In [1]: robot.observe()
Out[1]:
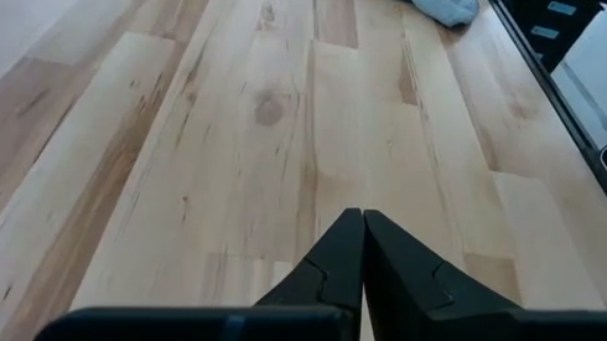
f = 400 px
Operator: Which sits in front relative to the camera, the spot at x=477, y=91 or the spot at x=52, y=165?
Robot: the spot at x=52, y=165
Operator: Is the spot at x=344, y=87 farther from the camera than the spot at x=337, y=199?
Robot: yep
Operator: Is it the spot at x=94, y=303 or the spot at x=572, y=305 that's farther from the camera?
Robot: the spot at x=572, y=305
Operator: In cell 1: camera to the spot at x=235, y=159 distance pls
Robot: 23.4 centimeters
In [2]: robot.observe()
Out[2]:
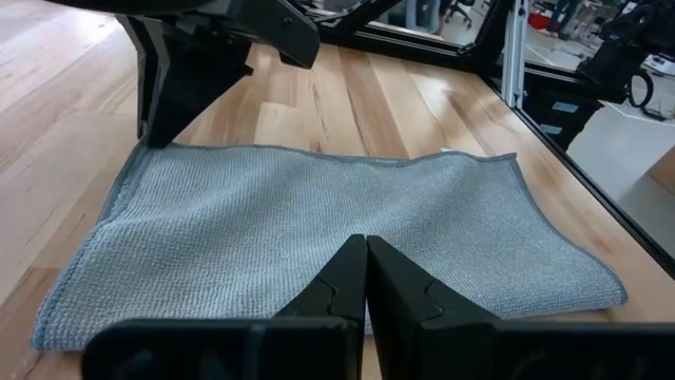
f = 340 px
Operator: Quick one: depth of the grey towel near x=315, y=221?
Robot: 21.6 centimeters
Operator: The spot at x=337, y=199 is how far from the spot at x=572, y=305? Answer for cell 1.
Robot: 14.1 centimeters
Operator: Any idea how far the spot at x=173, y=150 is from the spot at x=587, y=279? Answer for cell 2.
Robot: 28.1 centimeters
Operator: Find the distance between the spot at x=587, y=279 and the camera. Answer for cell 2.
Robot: 20.7 centimeters
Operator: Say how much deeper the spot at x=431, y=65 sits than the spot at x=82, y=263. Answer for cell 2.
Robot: 36.3 centimeters
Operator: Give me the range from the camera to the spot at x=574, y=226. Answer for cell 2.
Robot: 27.7 centimeters
